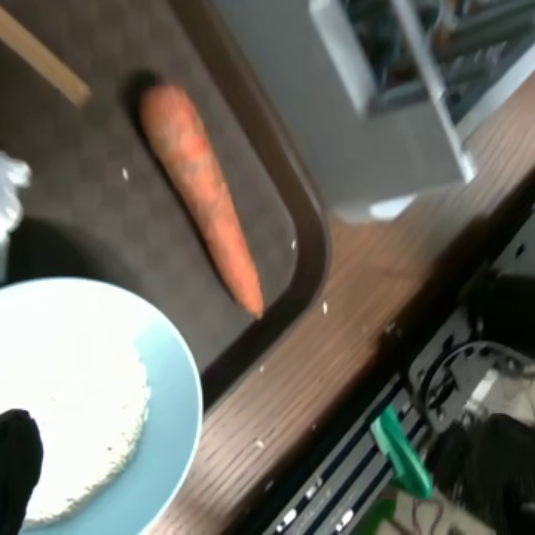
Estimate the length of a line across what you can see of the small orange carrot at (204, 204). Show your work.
Real span ≈ 12.2 cm
Edges: (157, 87), (248, 311)
Span in the image = √((248 − 157)² + (311 − 87)²) = 242 px
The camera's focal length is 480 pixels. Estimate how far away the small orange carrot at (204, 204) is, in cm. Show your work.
Distance from the camera = focal length × real span / span in the image = 480 × 12.2 / 242 = 24.2 cm
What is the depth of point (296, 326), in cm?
29.0
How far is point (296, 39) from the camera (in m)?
0.233
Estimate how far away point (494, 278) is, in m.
0.360
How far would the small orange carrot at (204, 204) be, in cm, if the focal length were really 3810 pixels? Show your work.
Distance from the camera = focal length × real span / span in the image = 3810 × 12.2 / 242 = 192.1 cm
